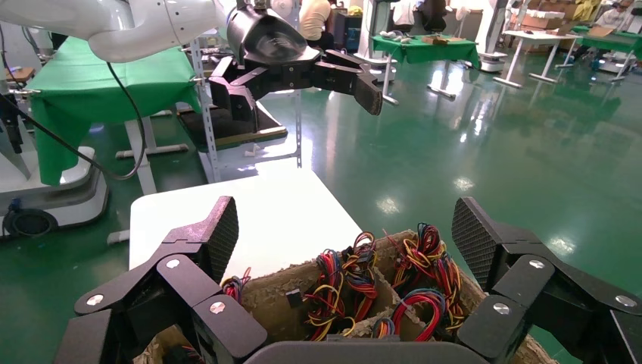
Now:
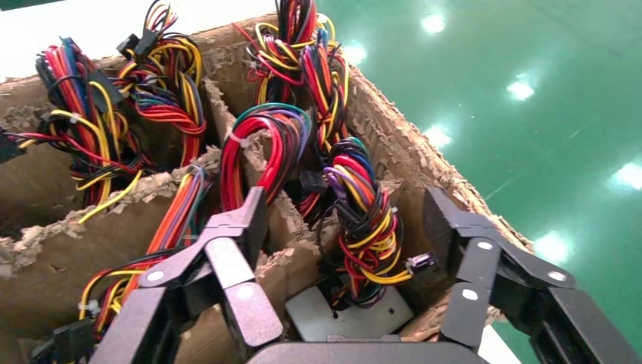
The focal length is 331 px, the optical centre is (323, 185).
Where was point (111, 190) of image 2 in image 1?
[329, 327]
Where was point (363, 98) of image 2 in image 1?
[465, 285]
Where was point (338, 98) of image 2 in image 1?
[456, 287]
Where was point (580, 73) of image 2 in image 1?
[613, 241]
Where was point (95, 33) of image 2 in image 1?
[242, 207]
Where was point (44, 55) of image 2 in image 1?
[323, 259]
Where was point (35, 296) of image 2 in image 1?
out of view
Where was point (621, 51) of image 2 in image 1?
out of view
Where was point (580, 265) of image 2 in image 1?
out of view
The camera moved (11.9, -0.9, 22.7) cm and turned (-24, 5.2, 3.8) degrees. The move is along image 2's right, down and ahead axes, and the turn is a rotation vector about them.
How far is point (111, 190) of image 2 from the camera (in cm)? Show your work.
Same point in image 1: (329, 327)
Lens distortion: small
Corrected for the turn = (329, 327) rotated by (24, -5.2, -3.8) degrees = (303, 181)
Shift in x = 303 − 111 = 192 px
Pixels from centre = 303 − 323 = -20 px
Depth = (focal length × move right − pixels from centre × move ahead) / shift = (331 × 11.9 − (-20) × 22.7) / 192 = (3938.9 − (-454)) / 192 = 4392.9 / 192 = 22.9 cm
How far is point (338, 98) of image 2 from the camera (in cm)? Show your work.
Same point in image 1: (456, 287)
Lens distortion: small
Corrected for the turn = (456, 287) rotated by (24, -5.2, -3.8) degrees = (420, 137)
Shift in x = 420 − 338 = 82 px
Pixels from centre = 420 − 323 = 97 px
Depth = (focal length × move right − pixels from centre × move ahead) / shift = (331 × 11.9 − 97 × 22.7) / 82 = (3938.9 − 2201.9) / 82 = 1737 / 82 = 21.2 cm
